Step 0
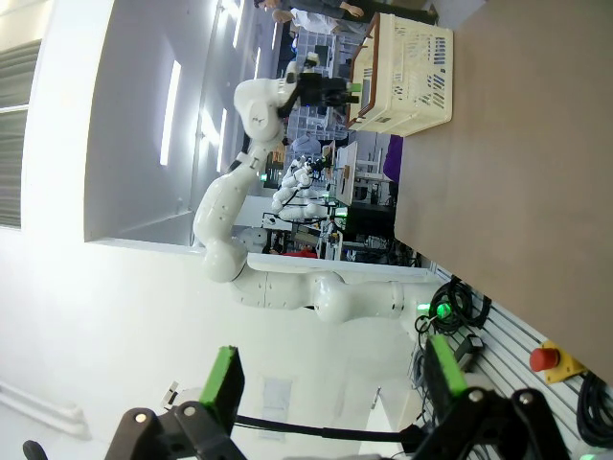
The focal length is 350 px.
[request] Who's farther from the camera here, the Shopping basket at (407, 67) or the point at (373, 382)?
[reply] The point at (373, 382).
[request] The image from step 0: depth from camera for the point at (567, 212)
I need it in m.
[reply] About 0.36 m.
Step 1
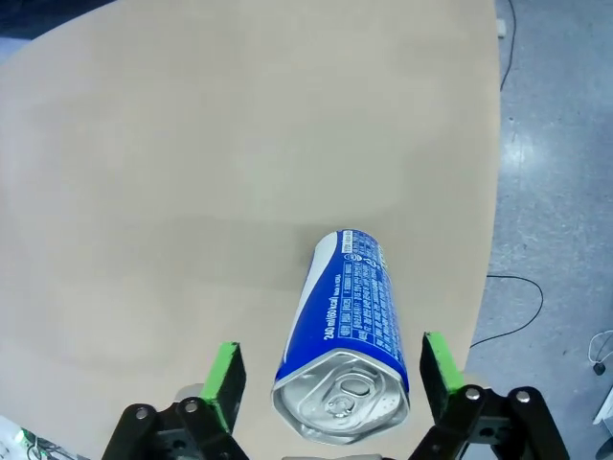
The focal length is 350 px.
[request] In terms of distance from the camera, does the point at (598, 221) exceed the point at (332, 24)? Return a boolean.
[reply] True
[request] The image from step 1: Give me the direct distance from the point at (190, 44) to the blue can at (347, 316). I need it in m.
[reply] About 0.20 m.
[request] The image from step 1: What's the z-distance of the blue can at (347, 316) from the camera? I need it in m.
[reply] About 0.13 m.
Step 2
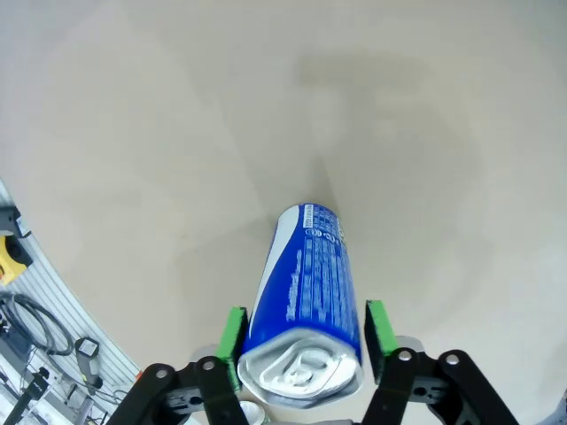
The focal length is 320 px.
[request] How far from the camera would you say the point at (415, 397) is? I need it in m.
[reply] About 0.09 m.
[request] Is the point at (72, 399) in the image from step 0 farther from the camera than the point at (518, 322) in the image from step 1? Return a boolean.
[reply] True
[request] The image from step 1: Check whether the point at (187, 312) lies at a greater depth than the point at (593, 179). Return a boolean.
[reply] False
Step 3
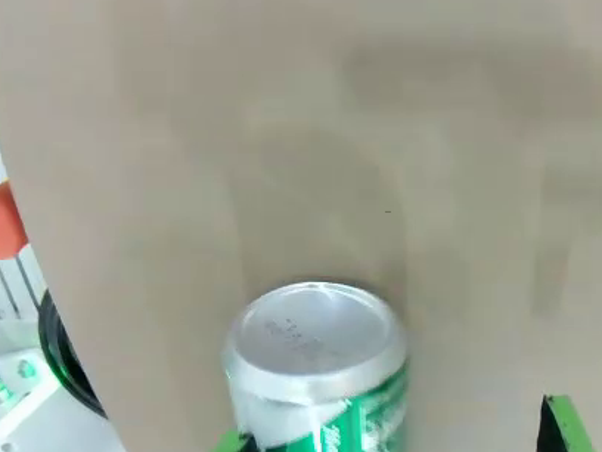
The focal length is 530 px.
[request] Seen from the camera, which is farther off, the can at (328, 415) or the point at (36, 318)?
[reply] The point at (36, 318).
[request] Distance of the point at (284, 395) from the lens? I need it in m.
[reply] About 0.13 m.
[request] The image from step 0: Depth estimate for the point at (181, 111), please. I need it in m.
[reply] About 3.39 m.
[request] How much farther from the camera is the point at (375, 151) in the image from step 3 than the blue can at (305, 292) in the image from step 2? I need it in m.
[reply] 0.02 m.
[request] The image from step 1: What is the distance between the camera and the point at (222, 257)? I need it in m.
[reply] About 0.25 m.
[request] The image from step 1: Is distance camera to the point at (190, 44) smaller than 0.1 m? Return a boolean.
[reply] False
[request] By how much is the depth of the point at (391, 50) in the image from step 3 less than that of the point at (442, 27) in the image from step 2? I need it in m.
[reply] 0.03 m.
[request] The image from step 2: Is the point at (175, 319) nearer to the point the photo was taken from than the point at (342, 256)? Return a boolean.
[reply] False
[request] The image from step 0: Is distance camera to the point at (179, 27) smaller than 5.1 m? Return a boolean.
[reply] True
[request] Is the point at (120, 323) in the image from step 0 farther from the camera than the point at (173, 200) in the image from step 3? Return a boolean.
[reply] True
